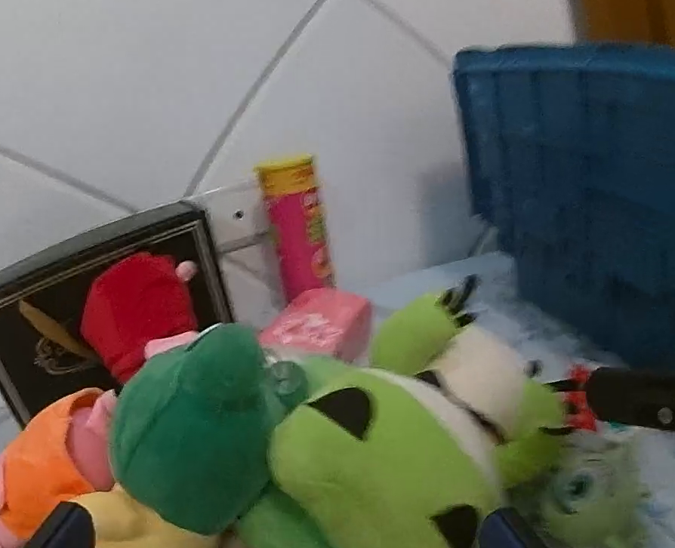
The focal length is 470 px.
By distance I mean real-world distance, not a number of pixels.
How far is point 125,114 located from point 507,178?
1.456ft

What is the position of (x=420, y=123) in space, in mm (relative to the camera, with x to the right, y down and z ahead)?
(124, -224, 653)

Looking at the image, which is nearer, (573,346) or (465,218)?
(573,346)

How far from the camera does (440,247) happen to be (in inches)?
28.54

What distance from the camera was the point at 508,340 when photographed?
18.89 inches

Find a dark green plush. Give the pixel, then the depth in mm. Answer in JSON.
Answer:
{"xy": [192, 438], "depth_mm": 210}

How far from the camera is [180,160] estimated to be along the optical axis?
55.4cm

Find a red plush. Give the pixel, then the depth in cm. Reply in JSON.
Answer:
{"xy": [132, 309], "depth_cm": 37.8}

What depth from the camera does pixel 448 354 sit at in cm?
28.3

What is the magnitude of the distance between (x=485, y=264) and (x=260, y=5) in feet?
1.573

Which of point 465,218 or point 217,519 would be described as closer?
point 217,519

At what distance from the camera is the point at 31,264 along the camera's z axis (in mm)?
416

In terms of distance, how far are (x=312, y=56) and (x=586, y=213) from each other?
0.393 m

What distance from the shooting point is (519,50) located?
392 millimetres

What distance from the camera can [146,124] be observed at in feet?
1.721

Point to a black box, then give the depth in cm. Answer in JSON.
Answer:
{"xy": [34, 324], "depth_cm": 38.3}

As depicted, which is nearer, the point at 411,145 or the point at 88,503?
the point at 88,503

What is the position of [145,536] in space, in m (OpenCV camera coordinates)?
(-0.104, 0.140, 0.207)

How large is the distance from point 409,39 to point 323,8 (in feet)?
0.427

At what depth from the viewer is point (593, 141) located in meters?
0.331
